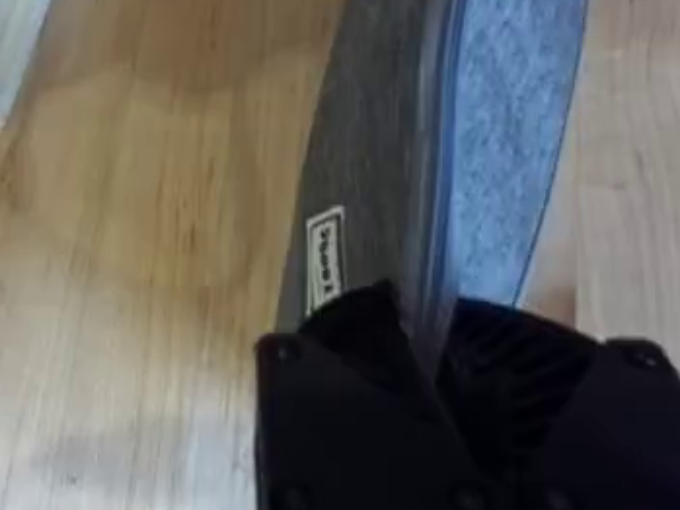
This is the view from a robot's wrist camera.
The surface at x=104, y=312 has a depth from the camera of 10.7 inches.
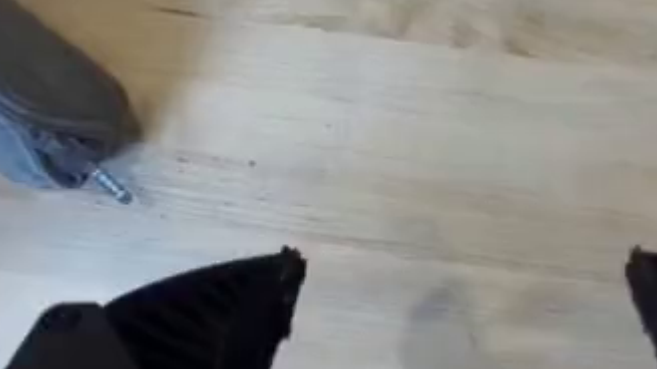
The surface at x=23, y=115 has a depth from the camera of 16.9 inches.
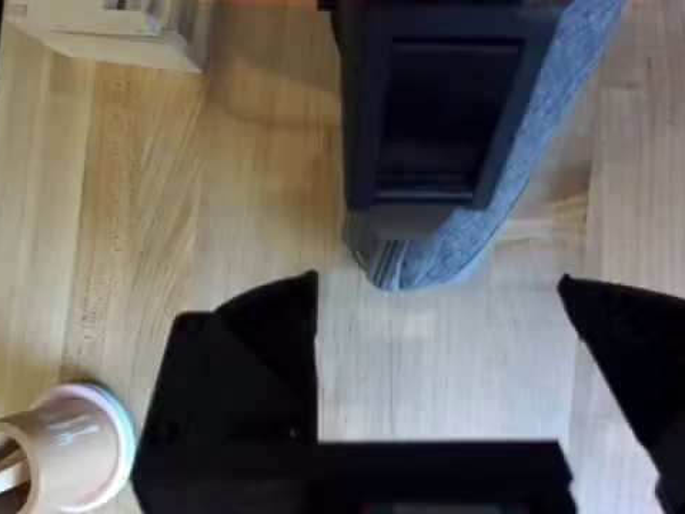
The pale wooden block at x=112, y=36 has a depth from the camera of 12.0 inches.
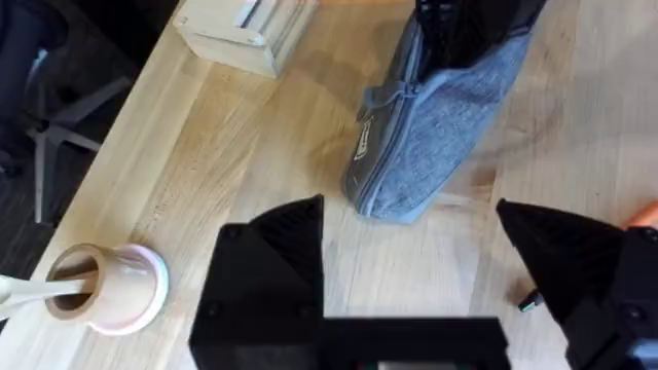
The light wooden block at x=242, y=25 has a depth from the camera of 14.8 inches.
